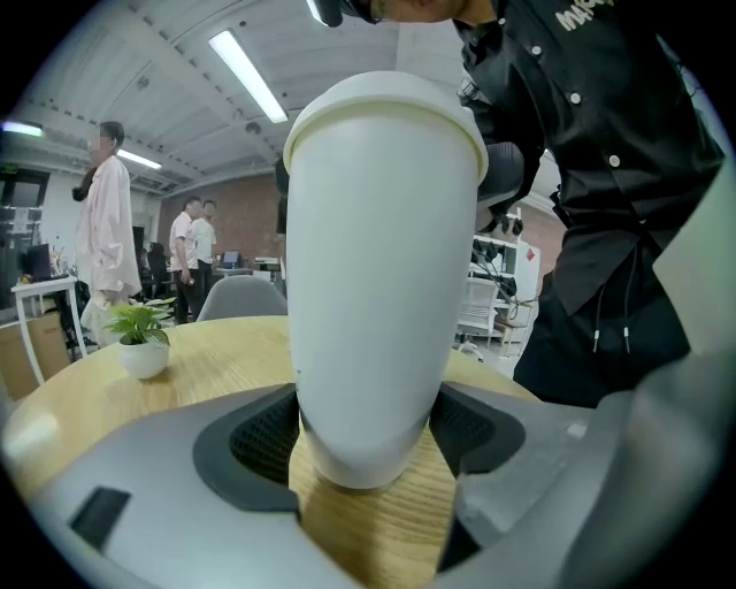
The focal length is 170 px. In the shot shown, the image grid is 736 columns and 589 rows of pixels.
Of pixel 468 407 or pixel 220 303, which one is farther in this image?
pixel 220 303

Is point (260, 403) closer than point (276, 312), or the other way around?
point (260, 403)

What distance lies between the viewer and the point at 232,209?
271.1 cm

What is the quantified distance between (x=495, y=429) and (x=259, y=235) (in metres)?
3.595

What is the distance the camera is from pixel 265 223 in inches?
108.25

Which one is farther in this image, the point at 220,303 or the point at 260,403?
the point at 220,303

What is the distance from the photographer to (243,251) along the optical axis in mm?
2812

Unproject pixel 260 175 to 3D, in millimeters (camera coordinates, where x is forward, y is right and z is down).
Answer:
(2608, -2036, -2300)

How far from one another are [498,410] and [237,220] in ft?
13.158

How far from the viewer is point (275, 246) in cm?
281.6

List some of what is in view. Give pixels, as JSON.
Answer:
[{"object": "bottle", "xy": [380, 288]}]

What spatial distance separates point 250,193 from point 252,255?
122.8cm

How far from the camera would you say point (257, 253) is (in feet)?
9.267

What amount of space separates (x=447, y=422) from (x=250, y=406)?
0.385 ft

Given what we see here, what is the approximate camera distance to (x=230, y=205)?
2699mm

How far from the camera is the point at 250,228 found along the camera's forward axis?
2.759 m

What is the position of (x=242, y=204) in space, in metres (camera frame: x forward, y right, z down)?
(2.694, -2.416, -1.773)

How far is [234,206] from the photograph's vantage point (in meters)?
2.701
